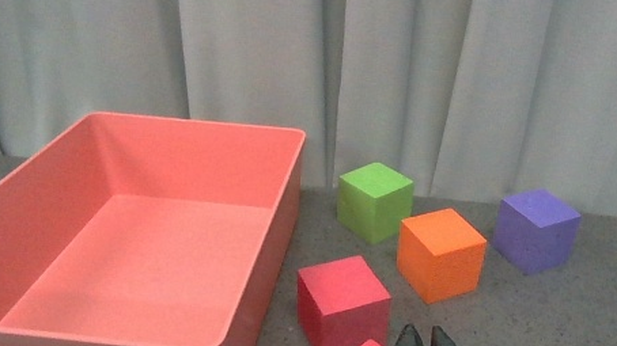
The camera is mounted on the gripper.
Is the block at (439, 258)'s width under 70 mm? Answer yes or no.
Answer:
no
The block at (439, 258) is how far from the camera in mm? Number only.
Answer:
491
